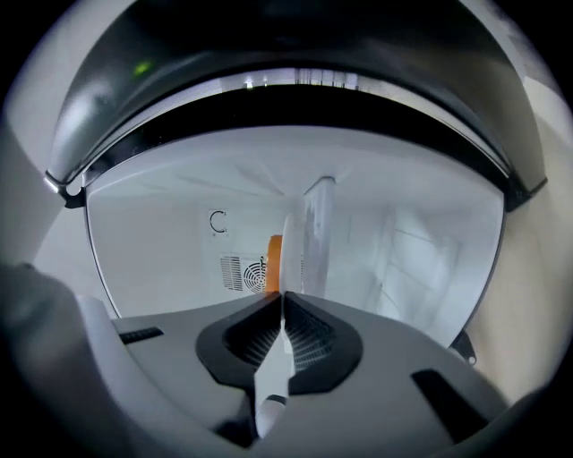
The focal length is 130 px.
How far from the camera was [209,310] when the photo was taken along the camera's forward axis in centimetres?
6.4

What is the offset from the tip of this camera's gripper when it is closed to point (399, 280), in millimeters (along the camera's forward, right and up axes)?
(81, 205, -40)

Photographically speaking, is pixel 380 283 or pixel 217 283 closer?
pixel 380 283

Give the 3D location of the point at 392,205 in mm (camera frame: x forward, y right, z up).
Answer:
(212, 197, 41)

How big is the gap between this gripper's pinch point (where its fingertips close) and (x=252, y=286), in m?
0.211

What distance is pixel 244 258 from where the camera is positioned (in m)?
0.282

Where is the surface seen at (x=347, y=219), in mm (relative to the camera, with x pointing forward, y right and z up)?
(255, 122, 15)

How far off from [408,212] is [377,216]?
70 millimetres

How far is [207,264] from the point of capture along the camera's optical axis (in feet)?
0.936

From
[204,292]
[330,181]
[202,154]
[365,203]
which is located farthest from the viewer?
[204,292]

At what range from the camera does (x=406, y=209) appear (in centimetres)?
18.2

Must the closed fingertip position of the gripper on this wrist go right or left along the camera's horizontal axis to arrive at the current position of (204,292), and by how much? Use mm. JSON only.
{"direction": "left", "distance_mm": 190}

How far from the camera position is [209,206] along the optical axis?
0.856 feet

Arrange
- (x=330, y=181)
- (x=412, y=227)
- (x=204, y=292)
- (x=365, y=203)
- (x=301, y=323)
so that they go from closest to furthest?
(x=301, y=323) < (x=330, y=181) < (x=412, y=227) < (x=365, y=203) < (x=204, y=292)

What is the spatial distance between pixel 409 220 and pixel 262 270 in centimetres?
28.8

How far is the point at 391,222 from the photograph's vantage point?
219 millimetres

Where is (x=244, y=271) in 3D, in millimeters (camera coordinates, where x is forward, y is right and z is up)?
(284, -91, -98)

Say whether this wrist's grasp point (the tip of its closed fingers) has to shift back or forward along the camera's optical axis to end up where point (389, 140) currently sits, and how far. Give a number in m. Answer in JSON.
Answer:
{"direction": "back", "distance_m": 0.065}

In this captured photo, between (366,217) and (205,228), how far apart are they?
0.340m

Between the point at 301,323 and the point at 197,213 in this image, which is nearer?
the point at 301,323

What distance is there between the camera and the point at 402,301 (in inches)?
6.69

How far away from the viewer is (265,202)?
10.08 inches

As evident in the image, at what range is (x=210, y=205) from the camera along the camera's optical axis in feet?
0.855

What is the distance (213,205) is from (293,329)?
264 mm

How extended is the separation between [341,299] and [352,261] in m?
0.099

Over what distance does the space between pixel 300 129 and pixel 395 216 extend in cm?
25.5

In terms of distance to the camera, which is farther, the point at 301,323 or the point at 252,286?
the point at 252,286
